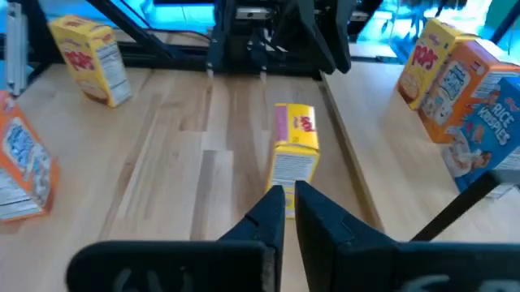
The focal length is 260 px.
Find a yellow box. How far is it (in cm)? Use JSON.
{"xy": [441, 36], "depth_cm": 36.6}
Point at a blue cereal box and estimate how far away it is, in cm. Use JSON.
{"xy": [483, 149], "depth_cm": 29.2}
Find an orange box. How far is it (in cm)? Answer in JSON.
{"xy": [479, 64], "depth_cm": 30.8}
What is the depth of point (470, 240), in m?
0.274
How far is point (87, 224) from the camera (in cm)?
29.4
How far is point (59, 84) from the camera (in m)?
0.467
